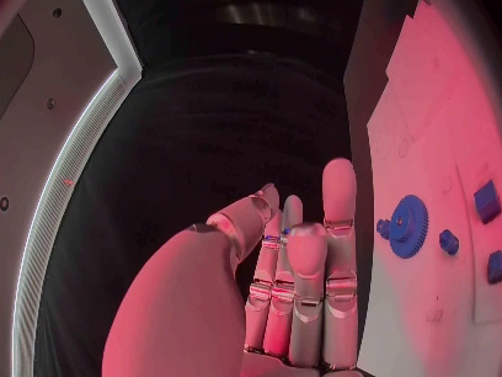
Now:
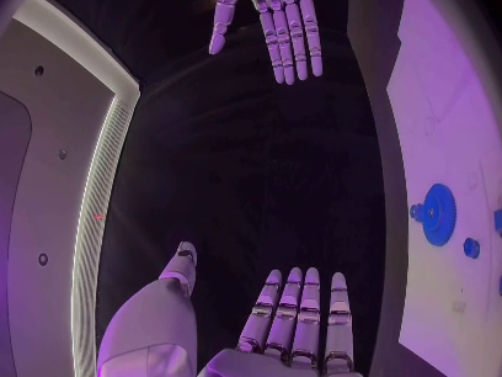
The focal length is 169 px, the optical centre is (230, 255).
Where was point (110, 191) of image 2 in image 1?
[86, 160]
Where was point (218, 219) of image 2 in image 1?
[184, 217]
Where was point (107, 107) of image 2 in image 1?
[106, 77]
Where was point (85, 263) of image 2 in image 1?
[44, 223]
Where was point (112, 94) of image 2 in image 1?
[115, 66]
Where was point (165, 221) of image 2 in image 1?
[132, 205]
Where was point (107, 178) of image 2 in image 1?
[87, 146]
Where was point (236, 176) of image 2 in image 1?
[211, 180]
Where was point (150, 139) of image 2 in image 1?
[138, 123]
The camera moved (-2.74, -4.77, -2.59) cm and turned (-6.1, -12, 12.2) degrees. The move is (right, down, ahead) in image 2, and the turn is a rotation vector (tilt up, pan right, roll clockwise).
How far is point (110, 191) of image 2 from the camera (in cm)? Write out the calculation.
Same point in image 1: (86, 160)
Lens distortion: too large to triangulate
Depth by eye ≈ 111.2 cm
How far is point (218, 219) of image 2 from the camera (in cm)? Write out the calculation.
Same point in image 1: (184, 217)
Lens distortion: too large to triangulate
Depth by eye ≈ 71.3 cm
